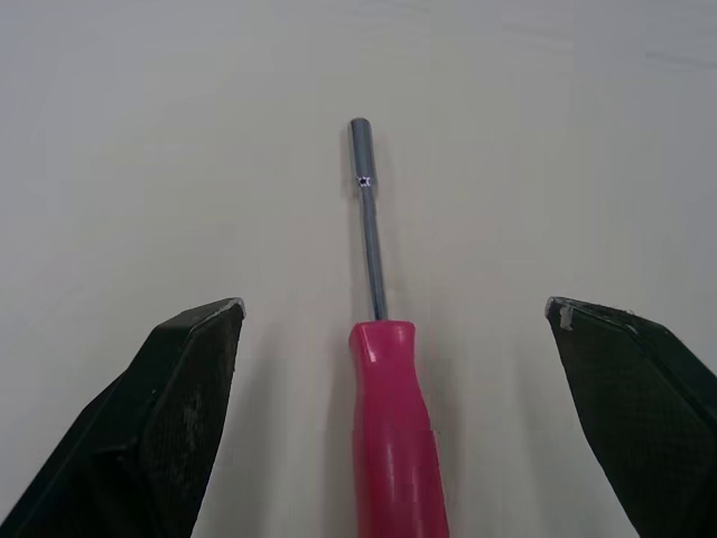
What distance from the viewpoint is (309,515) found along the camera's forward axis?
0.109 meters

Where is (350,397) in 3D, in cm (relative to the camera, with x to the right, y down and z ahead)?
(-0.4, 3.6, 12.5)

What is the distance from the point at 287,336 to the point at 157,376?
0.221 ft

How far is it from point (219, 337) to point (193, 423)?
1.9 centimetres

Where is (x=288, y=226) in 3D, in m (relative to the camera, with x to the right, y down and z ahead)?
(-0.025, -0.015, 0.150)

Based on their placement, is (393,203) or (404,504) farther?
(393,203)

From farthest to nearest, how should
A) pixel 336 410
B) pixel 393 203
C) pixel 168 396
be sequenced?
pixel 393 203
pixel 336 410
pixel 168 396

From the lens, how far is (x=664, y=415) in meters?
0.065

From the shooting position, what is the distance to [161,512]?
61 mm

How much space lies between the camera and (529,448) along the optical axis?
12.1cm

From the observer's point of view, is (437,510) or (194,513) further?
(437,510)

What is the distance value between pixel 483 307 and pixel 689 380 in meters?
0.080

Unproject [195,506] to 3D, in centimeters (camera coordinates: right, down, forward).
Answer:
(-2.7, 3.8, 7.2)

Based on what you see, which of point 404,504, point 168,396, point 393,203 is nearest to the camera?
point 168,396

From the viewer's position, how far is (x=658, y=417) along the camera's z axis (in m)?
0.066

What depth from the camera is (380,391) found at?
112 mm

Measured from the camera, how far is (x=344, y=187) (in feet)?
0.528

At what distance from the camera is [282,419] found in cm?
12.0

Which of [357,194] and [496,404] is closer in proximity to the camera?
[496,404]

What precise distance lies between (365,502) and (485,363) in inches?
2.16

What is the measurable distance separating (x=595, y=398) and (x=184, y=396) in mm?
73

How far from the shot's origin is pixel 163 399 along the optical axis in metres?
0.061

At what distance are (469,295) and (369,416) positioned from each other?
0.183ft
